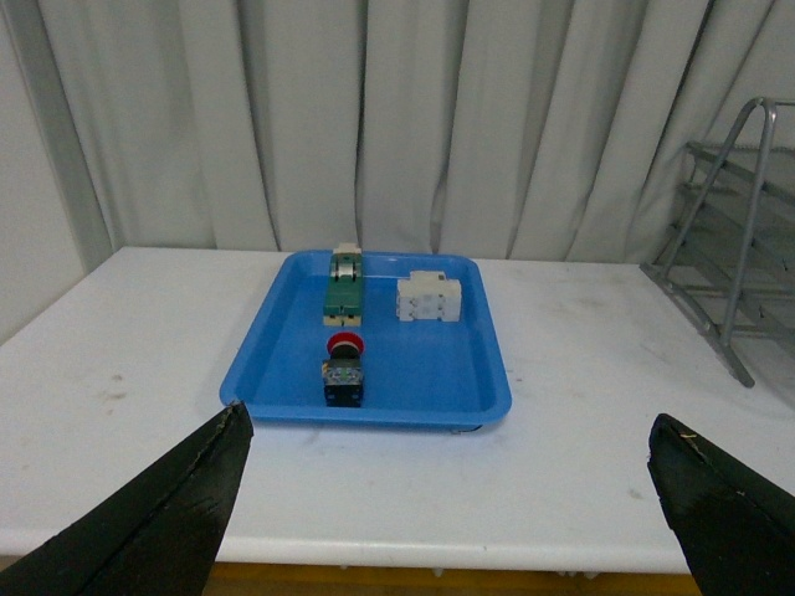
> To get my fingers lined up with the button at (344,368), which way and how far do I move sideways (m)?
0.058 m to the left
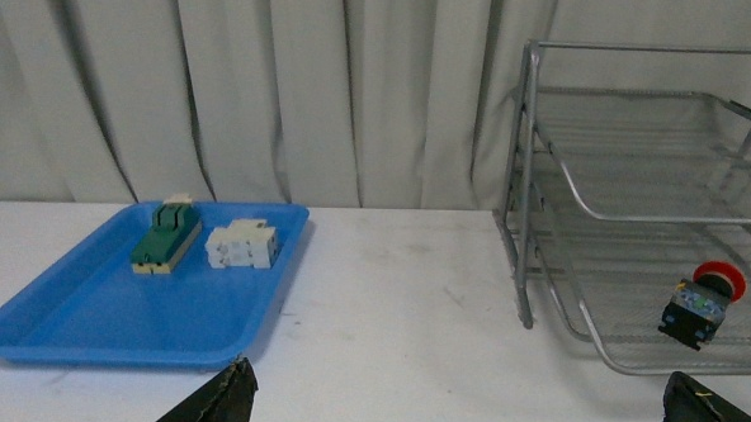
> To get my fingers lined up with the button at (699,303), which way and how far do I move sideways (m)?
0.210 m to the right
